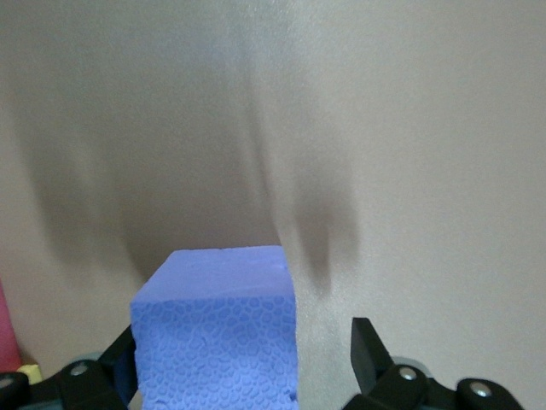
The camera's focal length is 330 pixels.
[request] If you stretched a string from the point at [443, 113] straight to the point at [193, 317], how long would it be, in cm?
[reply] 15.5 centimetres
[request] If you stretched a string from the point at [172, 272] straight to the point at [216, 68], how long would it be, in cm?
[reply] 9.9 centimetres
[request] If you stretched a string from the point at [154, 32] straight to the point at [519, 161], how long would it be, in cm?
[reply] 19.9 centimetres
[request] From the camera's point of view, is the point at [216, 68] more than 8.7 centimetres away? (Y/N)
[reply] Y
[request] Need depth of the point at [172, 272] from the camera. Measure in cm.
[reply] 14.5 centimetres
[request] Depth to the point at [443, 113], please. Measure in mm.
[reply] 170 millimetres
